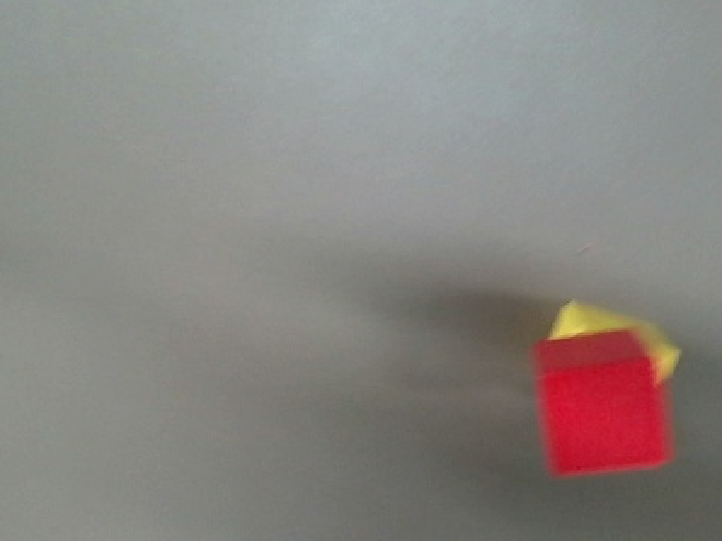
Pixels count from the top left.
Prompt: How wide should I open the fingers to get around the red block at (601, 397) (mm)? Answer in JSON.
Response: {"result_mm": 52}

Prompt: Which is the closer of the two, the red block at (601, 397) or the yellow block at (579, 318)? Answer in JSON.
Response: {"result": "red block"}

